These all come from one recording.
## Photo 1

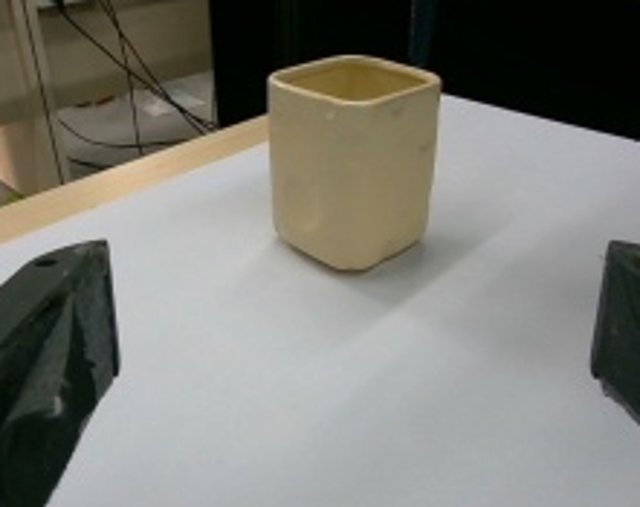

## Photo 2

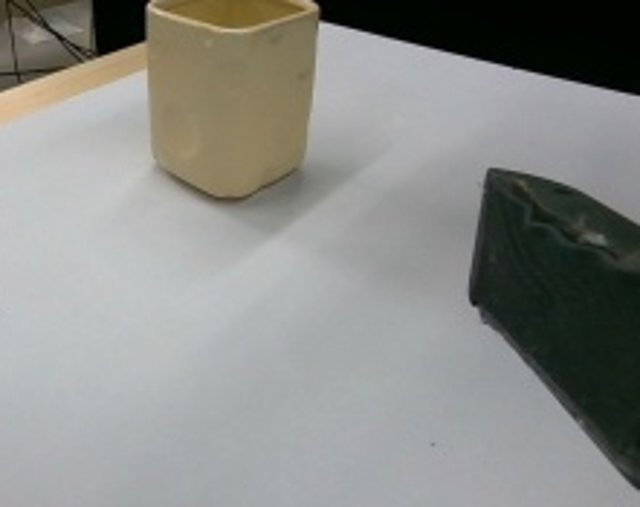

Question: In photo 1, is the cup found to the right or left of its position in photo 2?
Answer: Right

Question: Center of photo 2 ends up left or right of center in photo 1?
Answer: Right

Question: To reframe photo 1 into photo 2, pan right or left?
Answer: Right

